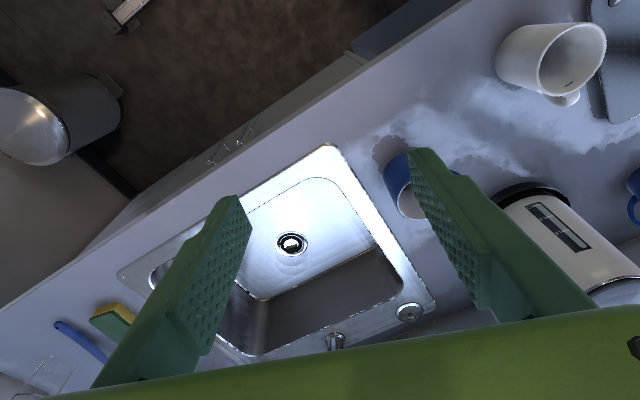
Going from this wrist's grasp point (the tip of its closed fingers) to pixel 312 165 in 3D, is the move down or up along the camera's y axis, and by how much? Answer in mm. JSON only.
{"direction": "up", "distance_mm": 54}

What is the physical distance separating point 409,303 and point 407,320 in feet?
0.190

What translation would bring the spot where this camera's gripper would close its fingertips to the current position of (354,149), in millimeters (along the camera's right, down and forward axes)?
(56, -80, 346)

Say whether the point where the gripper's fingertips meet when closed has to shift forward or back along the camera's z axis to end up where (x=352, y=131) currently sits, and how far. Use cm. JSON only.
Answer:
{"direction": "forward", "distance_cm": 33.0}

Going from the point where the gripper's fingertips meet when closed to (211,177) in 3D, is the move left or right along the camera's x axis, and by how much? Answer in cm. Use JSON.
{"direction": "left", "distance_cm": 19.0}

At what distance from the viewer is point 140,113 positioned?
4.144 ft

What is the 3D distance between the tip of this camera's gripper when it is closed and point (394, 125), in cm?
36.8

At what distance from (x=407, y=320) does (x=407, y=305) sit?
53mm

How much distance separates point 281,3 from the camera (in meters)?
1.087

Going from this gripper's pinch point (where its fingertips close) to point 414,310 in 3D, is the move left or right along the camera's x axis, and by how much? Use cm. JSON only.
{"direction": "right", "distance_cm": 22.3}

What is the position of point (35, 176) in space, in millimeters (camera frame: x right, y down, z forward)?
(-1047, -86, 1072)

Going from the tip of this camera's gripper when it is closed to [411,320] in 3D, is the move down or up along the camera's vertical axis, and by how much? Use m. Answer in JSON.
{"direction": "down", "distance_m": 0.288}

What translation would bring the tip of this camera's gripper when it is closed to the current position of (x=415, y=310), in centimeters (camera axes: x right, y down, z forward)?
(22.6, 26.9, 54.9)

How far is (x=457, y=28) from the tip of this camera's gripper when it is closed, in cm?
40.0

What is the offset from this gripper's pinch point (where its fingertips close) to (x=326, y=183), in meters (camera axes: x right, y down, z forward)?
(0.014, -0.035, 0.568)

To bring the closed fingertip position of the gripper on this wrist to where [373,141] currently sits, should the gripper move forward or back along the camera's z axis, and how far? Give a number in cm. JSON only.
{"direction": "forward", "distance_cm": 34.0}

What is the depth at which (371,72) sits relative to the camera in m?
0.432

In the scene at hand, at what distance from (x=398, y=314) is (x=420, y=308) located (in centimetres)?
5.4

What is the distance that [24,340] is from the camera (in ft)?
2.295

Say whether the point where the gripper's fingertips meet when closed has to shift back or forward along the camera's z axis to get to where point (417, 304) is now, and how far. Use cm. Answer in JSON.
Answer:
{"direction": "forward", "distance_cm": 54.3}
